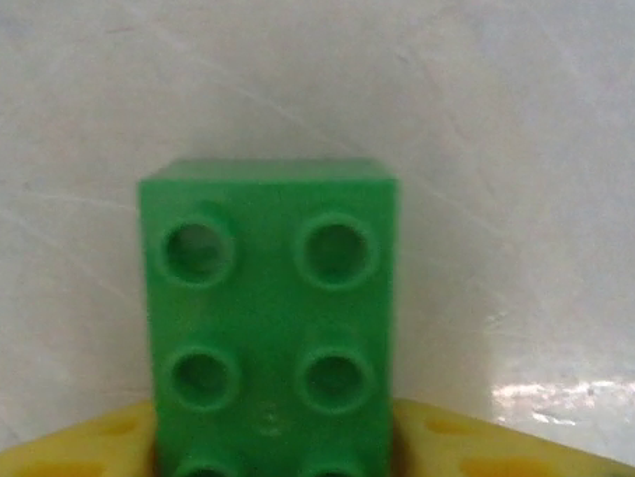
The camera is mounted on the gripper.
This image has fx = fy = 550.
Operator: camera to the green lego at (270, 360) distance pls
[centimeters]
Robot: ~7 cm.
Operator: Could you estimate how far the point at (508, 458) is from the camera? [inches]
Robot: ~3 in.
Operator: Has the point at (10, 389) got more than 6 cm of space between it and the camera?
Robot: Yes.
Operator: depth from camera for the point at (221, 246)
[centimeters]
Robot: ~7 cm.
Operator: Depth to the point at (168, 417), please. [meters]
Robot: ~0.07 m.
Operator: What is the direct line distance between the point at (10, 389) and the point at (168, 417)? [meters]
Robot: ~0.04 m.
